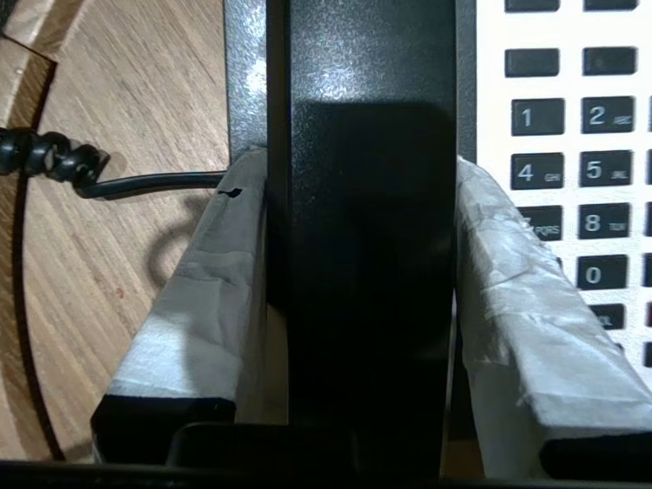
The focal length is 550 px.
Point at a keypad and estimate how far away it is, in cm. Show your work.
Pixel: (608, 165)
Endpoints: (580, 168), (631, 168)
Size in pixels = 631 - 580 = 51 px
Actual size ~ 1.6 cm
Distance from the camera = focal length * actual size / size in pixels = 550 * 1.6 / 51 = 17.3 cm
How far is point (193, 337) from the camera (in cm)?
6.9
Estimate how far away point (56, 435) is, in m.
0.200
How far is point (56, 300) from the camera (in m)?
0.195
